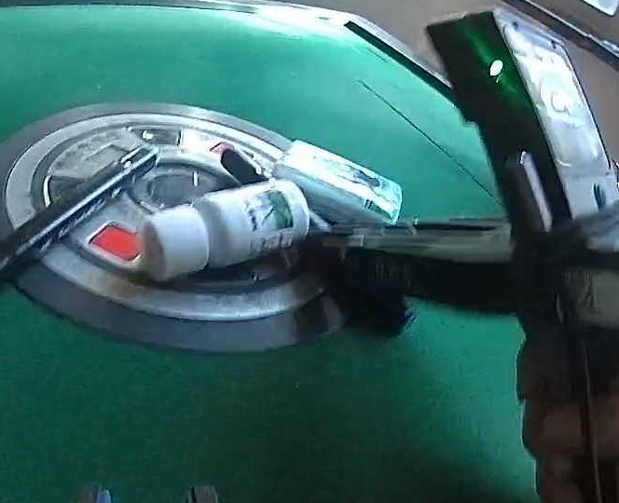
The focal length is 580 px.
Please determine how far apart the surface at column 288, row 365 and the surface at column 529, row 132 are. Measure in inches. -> 5.3 inches.
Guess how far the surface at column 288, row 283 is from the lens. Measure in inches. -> 10.9 inches.
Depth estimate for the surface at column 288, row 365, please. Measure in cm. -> 23.8 centimeters.
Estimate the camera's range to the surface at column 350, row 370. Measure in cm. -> 24.8 centimeters.
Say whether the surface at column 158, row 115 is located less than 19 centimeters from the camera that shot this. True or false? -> False.
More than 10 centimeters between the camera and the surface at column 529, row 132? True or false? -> True.
